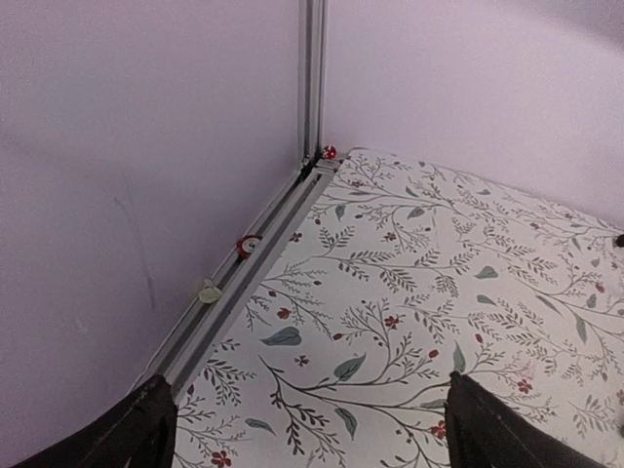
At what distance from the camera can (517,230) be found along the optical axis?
14.98 inches

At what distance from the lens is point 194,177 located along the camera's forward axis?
0.298m

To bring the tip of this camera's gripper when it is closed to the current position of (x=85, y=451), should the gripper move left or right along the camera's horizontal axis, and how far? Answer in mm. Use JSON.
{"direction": "left", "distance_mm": 49}

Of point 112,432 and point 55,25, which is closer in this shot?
point 112,432

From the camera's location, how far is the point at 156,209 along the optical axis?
25.7 centimetres

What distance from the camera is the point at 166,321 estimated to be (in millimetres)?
302

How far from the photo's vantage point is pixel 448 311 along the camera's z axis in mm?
291

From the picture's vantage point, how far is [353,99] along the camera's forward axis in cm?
47.9

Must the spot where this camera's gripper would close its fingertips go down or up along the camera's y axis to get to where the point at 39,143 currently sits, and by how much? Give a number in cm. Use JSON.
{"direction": "up", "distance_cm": 10.0}

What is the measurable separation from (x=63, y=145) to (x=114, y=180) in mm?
52

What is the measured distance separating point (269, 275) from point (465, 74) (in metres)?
0.369

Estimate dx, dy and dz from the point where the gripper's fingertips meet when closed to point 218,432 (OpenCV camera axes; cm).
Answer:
(-6.6, 9.7, 11.3)

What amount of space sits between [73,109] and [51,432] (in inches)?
9.22

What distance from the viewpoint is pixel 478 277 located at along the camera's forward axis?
1.055 ft

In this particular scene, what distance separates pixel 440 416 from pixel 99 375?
27.6 centimetres

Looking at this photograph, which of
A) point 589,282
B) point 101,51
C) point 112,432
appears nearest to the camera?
point 112,432

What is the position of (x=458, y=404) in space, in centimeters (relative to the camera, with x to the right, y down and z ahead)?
(4.5, 5.2, 8.3)

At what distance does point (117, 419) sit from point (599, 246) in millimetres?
557

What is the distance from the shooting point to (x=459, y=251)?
0.351m

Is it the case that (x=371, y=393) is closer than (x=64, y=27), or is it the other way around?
(x=64, y=27)

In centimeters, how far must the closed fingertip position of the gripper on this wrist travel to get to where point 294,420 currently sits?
15.3

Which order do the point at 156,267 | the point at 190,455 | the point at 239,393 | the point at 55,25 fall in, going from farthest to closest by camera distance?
the point at 156,267 → the point at 239,393 → the point at 190,455 → the point at 55,25

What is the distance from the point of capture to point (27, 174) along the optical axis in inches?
5.42

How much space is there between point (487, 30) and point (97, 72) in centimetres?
43.8

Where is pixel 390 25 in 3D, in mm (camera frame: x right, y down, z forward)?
(111, -279, 387)

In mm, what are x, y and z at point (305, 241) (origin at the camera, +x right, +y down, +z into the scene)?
(-4, 13, 360)

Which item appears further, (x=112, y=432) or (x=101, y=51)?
(x=101, y=51)
